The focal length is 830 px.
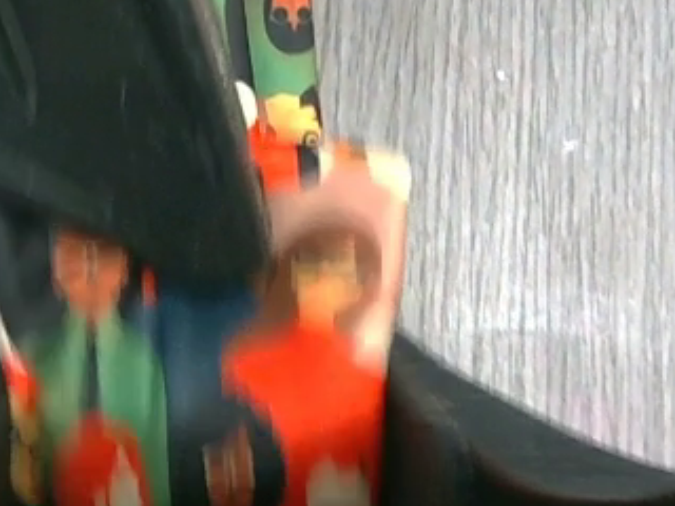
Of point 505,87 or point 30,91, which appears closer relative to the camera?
point 30,91

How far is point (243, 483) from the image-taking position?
0.341 feet

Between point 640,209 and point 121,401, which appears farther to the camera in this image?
point 640,209

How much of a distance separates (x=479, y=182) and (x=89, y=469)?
3.65 inches

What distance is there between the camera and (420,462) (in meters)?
0.10

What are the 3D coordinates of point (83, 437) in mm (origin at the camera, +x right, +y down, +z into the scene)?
(-32, 23, 102)

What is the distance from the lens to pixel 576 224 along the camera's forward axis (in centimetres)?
16.3

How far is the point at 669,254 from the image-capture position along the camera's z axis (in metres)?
0.16

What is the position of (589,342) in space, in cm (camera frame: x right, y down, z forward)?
(4.6, 1.6, 16.2)

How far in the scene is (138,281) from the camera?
10.5cm

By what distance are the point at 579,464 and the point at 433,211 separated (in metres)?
0.09

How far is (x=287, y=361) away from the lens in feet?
0.35

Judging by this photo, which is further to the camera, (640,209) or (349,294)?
(640,209)

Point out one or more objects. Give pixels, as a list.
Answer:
- floral tie [243, 431]

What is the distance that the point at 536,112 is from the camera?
164 millimetres

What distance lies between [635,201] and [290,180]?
0.270 feet

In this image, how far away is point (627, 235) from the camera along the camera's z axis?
0.537 ft
